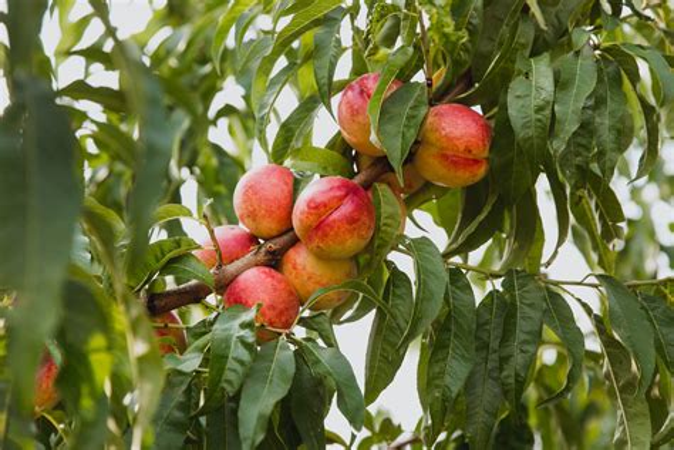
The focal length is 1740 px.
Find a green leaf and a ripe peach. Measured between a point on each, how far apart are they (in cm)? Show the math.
Green leaf: pixel (451, 351), depth ≈ 139.7 cm
Ripe peach: pixel (334, 218), depth ≈ 141.5 cm
Offset in the image plane ≈ 14.2 cm
Depth offset = 141.5 − 139.7 = 1.8 cm
Distance = √(offset in the image plane² + depth offset²) = √(14.2² + 1.8²) = 14.3 cm
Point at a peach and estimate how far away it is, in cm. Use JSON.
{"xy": [452, 145], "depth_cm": 144.1}
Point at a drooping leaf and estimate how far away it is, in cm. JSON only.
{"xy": [519, 332], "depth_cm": 141.2}
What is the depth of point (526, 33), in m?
1.492
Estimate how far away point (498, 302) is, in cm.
144.6
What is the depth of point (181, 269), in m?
1.393
